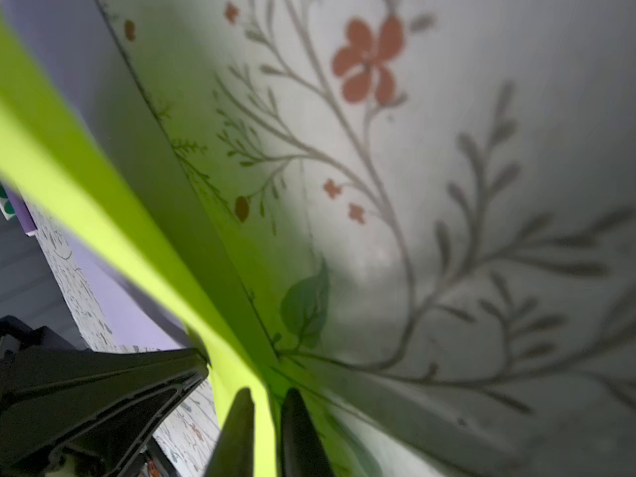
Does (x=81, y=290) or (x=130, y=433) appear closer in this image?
(x=130, y=433)

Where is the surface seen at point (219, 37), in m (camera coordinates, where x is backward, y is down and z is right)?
(-0.066, -0.040, -0.021)

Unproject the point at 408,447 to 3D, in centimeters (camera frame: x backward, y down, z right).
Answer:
(-8.6, 4.6, 2.0)

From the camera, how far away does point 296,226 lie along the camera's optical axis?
3.07 inches

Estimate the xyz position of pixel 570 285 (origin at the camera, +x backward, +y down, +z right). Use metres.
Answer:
(-0.049, 0.005, 0.032)

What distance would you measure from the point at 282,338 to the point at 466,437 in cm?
5.1

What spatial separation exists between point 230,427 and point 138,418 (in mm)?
90

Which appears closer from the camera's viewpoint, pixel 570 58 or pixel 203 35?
pixel 570 58

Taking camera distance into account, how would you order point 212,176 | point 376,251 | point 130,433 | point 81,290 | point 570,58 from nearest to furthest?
point 570,58 → point 376,251 → point 212,176 → point 130,433 → point 81,290

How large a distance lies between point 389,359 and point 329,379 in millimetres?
26

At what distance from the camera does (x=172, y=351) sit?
0.459 feet

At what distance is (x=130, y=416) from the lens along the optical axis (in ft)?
0.45

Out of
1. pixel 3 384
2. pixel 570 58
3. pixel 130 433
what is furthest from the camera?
pixel 130 433

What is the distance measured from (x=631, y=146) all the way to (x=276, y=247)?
0.07 m

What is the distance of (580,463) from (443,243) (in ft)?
0.12

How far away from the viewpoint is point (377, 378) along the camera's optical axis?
0.271ft

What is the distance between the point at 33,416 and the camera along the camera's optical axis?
0.367ft

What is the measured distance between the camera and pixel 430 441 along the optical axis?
0.08 m

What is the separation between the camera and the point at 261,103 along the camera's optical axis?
0.07m

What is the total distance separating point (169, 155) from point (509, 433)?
0.346 feet

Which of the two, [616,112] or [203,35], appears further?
[203,35]

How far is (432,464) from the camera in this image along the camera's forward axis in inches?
3.28

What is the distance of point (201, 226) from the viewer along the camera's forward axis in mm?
107
